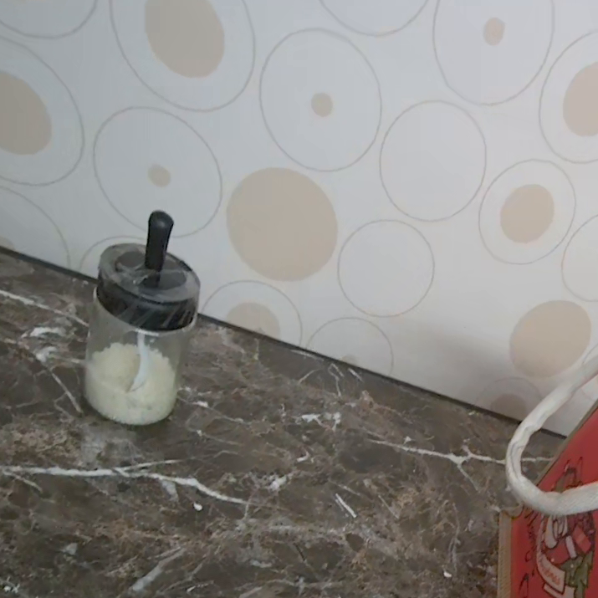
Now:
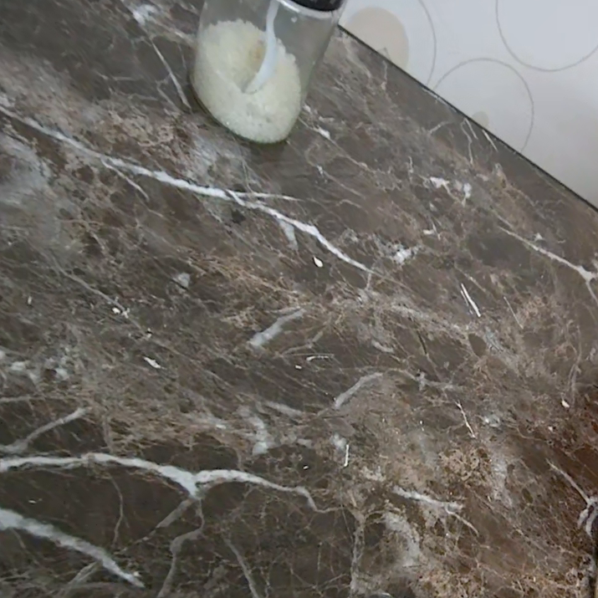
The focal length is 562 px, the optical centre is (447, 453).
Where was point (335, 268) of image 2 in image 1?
[214, 508]
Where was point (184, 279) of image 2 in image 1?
[71, 548]
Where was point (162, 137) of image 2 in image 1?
[57, 440]
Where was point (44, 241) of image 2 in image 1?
out of view
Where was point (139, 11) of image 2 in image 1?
[41, 352]
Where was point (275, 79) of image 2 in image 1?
[153, 376]
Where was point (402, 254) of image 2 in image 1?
[278, 482]
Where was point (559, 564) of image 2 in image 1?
out of view
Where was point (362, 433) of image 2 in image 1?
out of view
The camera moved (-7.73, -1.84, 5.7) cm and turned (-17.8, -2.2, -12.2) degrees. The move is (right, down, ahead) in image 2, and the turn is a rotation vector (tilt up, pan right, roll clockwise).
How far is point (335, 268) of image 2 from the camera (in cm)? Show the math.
Same point in image 1: (214, 508)
Lens distortion: small, but non-square pixels can throw off triangulation
Depth: about 35.2 cm
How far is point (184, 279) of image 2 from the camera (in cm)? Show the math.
Same point in image 1: (71, 548)
Lens distortion: small, but non-square pixels can throw off triangulation
Depth: about 29.0 cm
